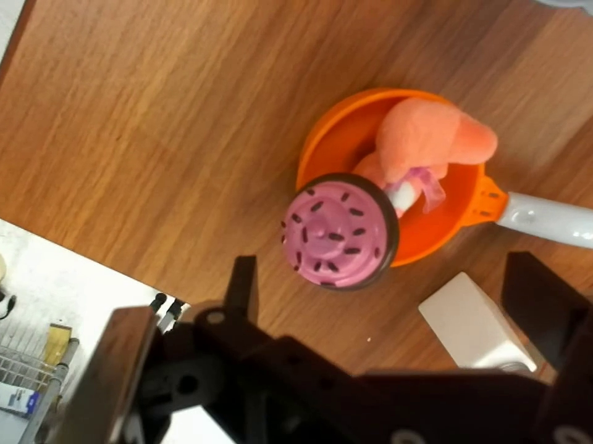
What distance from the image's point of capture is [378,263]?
0.17 m

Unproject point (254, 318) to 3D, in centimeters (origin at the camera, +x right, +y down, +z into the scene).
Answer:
(-1.3, 2.9, 13.8)

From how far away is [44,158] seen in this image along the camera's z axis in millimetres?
219

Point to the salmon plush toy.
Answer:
(420, 139)

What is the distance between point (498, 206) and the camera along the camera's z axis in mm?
225

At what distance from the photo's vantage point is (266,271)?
0.26m

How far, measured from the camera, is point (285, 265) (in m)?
0.26

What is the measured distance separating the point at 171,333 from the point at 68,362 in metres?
1.20

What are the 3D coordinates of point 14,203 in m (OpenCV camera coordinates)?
(-0.141, -0.009, 0.228)

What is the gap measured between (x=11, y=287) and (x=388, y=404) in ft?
4.04

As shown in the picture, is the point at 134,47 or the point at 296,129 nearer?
the point at 134,47

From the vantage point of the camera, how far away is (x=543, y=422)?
0.07 meters

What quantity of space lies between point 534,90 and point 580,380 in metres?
0.18

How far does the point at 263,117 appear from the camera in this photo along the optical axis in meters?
0.22

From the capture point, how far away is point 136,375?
0.09 meters

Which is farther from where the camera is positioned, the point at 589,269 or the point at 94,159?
the point at 589,269

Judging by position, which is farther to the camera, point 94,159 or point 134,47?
point 94,159

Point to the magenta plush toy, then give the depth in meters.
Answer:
[332,231], 0.174 meters

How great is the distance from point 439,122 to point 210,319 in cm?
12.1
